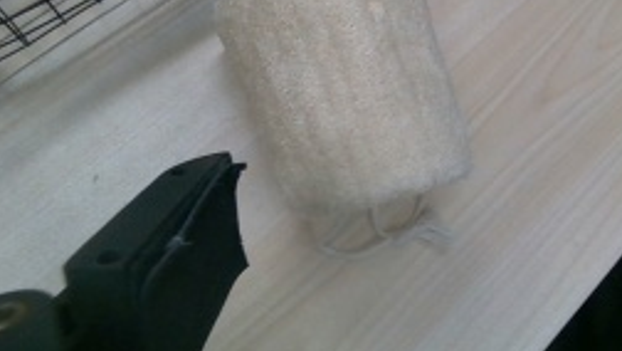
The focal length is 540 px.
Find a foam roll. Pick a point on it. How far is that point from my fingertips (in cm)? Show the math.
Where the fingertips would meet: pixel (431, 184), depth ≈ 11.4 cm
Foam roll: pixel (322, 16), depth ≈ 14.5 cm
Forward = object depth − fingertip depth = 14.5 − 11.4 = 3.1 cm
Right of the fingertips ≈ -2.7 cm
Down from the fingertips ≈ -4.3 cm
Distance = √(forward² + right² + down²) = √(3.1² + (-2.7)² + (-4.3)²) = 5.9 cm
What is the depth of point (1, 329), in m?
0.059
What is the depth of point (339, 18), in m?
0.146
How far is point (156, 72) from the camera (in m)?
0.191
